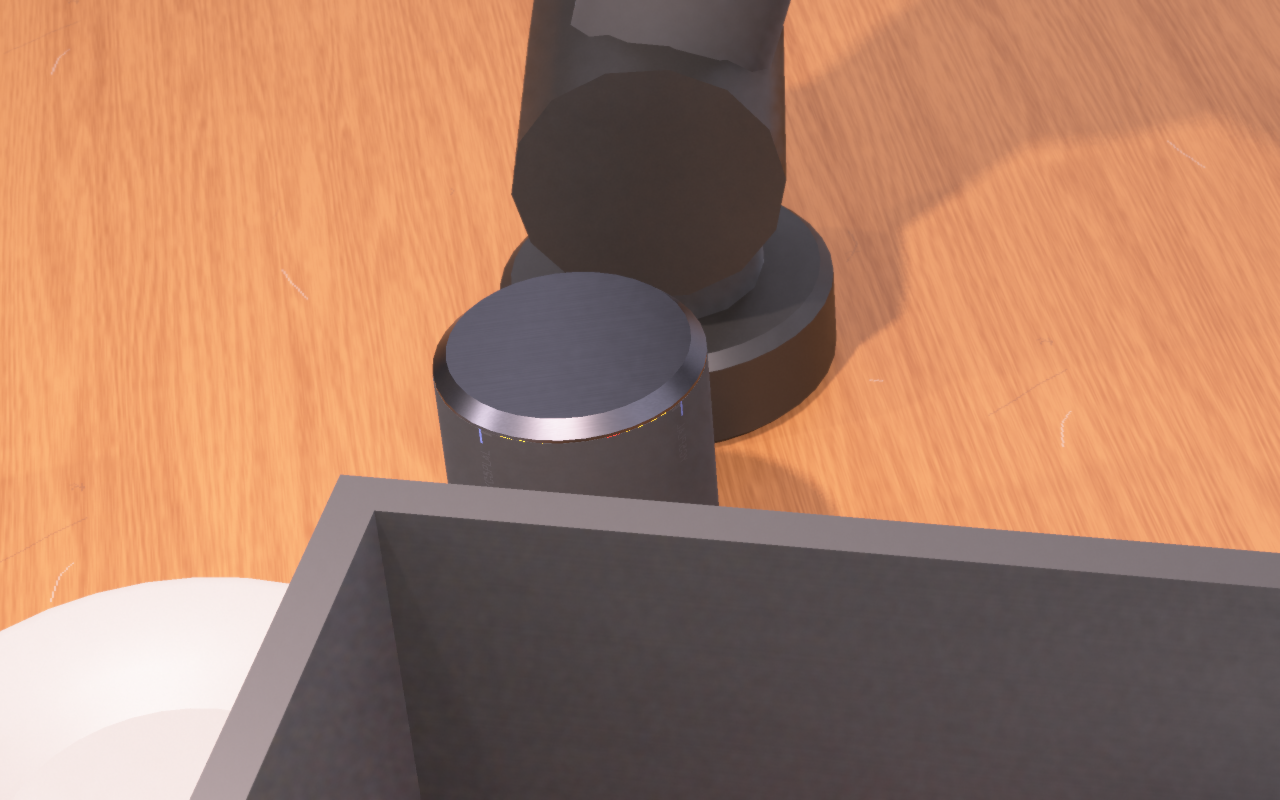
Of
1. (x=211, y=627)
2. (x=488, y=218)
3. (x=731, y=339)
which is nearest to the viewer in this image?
(x=211, y=627)

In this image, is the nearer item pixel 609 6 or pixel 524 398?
pixel 524 398

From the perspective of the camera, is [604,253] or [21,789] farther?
[604,253]

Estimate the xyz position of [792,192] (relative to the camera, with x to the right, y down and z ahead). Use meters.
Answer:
(0.053, -0.072, 1.076)

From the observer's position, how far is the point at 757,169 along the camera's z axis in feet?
2.98

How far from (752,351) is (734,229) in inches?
1.80

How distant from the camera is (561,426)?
0.80m

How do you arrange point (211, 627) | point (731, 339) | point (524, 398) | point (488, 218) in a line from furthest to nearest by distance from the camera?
point (488, 218), point (731, 339), point (211, 627), point (524, 398)

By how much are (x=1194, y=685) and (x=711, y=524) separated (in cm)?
9.6

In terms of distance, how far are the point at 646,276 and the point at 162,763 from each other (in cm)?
20.6

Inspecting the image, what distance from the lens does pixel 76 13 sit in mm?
1212

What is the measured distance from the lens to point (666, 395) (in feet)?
2.66

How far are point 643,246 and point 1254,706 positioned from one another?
0.38 m

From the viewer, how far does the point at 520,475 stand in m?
0.81

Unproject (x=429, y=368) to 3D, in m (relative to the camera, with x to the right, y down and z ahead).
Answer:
(-0.069, -0.010, 1.010)

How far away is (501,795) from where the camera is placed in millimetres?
644

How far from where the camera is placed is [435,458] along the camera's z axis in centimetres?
97.2

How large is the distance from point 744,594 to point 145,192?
22.00 inches

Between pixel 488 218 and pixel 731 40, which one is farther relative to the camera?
pixel 488 218

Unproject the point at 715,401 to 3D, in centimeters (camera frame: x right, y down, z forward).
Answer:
(2.3, 0.0, 95.3)

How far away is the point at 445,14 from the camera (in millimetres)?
1191

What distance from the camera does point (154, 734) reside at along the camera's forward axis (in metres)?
0.87

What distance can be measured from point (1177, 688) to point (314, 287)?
52.0 cm
